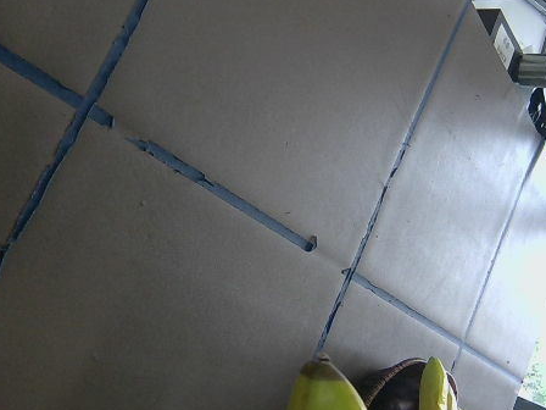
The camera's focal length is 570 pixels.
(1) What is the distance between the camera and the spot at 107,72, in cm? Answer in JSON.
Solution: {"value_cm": 39.6}
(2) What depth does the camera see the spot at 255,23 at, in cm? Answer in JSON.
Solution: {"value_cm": 48.5}
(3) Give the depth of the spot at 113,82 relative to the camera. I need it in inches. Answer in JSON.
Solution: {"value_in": 15.8}
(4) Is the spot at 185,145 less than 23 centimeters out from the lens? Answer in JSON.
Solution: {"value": false}
